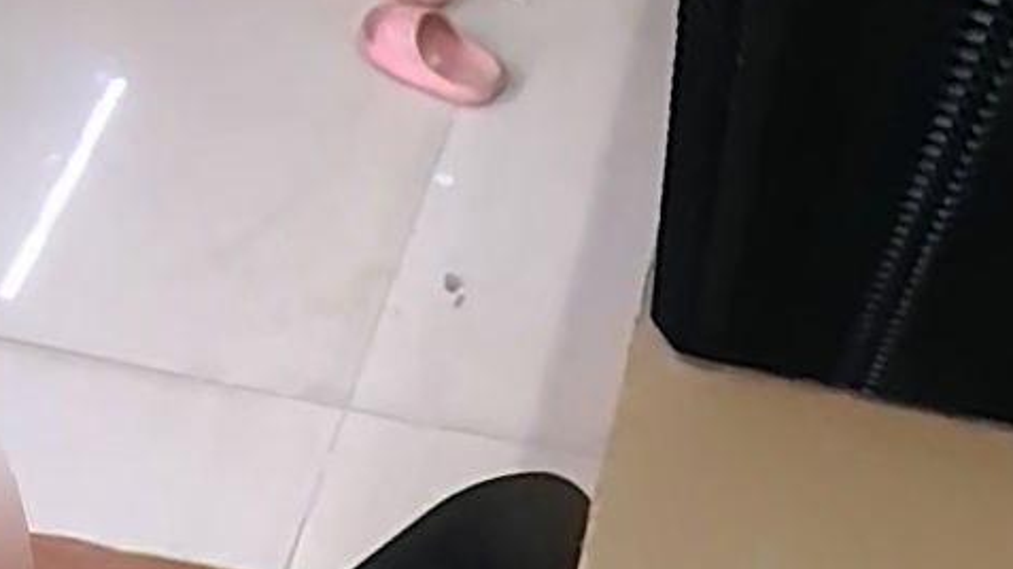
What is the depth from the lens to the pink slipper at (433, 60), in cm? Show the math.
Opposite edges: (362, 19), (503, 90)
True size across the line of sight ≈ 20.6 cm
Size in pixels = sqrt((503 - 362)^2 + (90 - 19)^2) = 158 px
Focal length ≈ 1240 px
Distance = focal length * true size / size in pixels = 1240 * 20.6 / 158 = 161.7 cm
